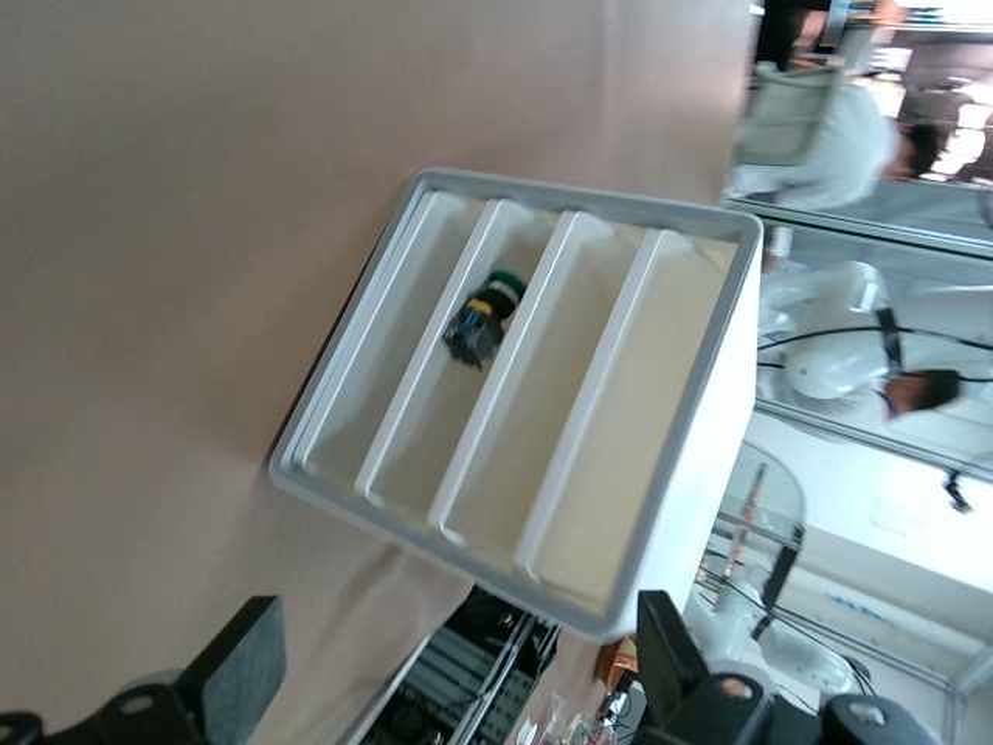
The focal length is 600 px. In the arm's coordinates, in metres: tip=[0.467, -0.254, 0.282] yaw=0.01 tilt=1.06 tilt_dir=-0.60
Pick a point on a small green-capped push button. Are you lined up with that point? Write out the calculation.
Small green-capped push button: pixel (484, 318)
Where the gripper would land, going straight down: left of the image
Offset right in the image: about 0.254 m
Offset up in the image: about -0.084 m
Image right, in the arm's axes = (cos(yaw), sin(yaw)) = (cos(0.01), sin(0.01)) = (1.000, 0.010)
Image up, in the arm's axes = (-sin(yaw), cos(yaw)) = (-0.010, 1.000)
Move = offset right * image right + offset up * image up = 0.254 * (1.000, 0.010) + (-0.084) * (-0.010, 1.000) = (0.255, -0.081) m
Target = tip + move = (0.467, -0.254) + (0.255, -0.081) = (0.722, -0.335) m
Length of the move = sqrt(0.255^2 + (-0.081)^2) = 0.268 m
Lined up (within 0.02 m)? 0.268 >= 0.02, so no
